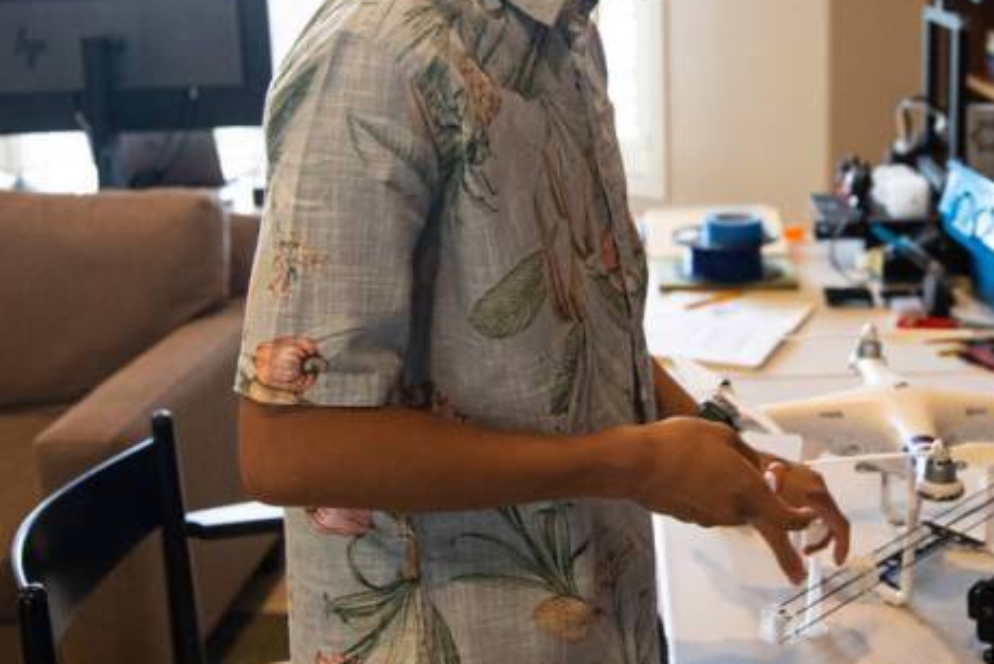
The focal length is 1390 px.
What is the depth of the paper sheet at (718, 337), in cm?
208.4
